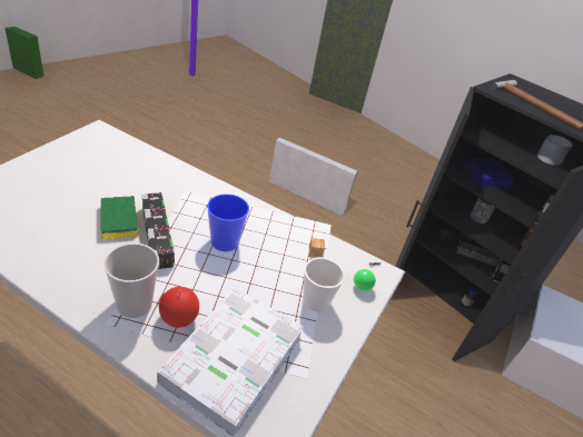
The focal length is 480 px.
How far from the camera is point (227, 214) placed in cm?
99.5

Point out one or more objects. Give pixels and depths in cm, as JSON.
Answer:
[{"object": "book", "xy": [230, 359], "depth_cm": 75.7}, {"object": "cup", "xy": [223, 228], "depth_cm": 92.6}, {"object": "sponge", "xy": [118, 217], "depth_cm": 96.9}]

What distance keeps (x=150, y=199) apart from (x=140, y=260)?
0.215 metres

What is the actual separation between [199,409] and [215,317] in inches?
5.95

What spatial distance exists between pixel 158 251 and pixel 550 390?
1.740 meters

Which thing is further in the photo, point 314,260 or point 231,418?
point 314,260

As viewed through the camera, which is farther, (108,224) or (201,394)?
(108,224)

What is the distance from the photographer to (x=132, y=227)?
95.4 centimetres

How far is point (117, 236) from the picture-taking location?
3.117 feet

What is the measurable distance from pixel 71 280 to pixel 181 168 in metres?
0.417

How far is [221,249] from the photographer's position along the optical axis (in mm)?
974

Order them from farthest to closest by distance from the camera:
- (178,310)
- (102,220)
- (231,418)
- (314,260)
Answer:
(102,220), (314,260), (178,310), (231,418)

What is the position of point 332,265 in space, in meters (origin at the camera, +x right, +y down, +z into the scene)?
(0.072, 0.086, 0.900)

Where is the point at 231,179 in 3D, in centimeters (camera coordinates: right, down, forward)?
(-35.3, -22.6, 276.0)

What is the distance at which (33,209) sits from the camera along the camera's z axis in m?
0.978

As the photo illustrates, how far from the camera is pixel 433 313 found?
223.9 cm

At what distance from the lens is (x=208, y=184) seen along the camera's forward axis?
1.143 meters

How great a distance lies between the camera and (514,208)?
1938mm
